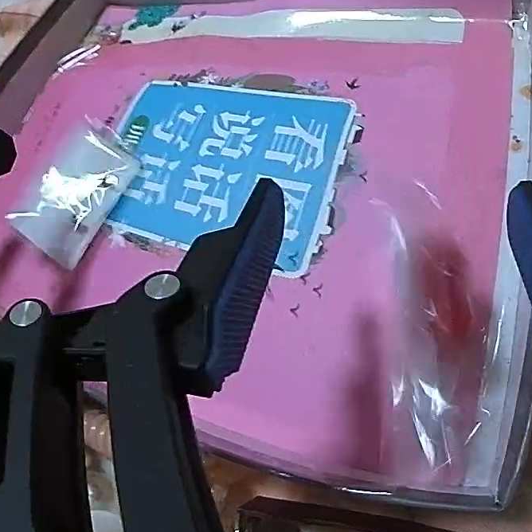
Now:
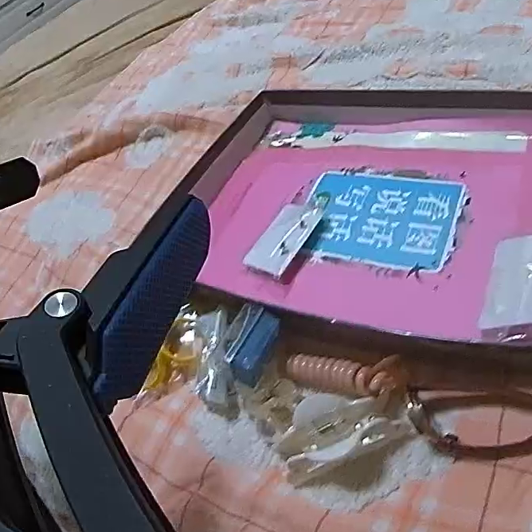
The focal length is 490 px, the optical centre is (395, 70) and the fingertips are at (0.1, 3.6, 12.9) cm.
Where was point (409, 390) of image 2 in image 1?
[242, 519]
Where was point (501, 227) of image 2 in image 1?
[414, 188]
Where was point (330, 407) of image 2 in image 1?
out of view
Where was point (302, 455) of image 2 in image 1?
out of view
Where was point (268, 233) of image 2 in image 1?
[62, 189]
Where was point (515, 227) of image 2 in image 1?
[440, 188]
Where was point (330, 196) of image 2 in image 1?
[148, 123]
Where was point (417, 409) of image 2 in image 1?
out of view
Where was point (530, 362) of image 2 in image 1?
[468, 509]
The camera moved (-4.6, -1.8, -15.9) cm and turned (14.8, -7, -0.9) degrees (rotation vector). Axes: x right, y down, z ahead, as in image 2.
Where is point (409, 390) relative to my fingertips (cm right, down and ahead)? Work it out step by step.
In image 1: (242, 519)
Lens distortion: too large to triangulate
Depth by eye ≈ 22.0 cm
Right of the camera ≈ 0.8 cm
Down from the camera ≈ 17.0 cm
From the fingertips = (right, down, depth) − fingertips = (0.8, 17.0, 22.0) − (0.1, 3.6, 12.9) = (0.7, 13.4, 9.1) cm
Between the fingers? no
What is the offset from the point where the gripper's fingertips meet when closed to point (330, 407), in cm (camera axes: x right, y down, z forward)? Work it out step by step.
In image 1: out of view, so can't triangulate
Depth by eye ≈ 20.8 cm
Right of the camera ≈ -3.3 cm
Down from the camera ≈ 17.4 cm
From the fingertips = (right, down, depth) − fingertips = (-3.3, 17.4, 20.8) − (0.1, 3.6, 12.9) = (-3.4, 13.8, 7.9) cm
Between the fingers? no
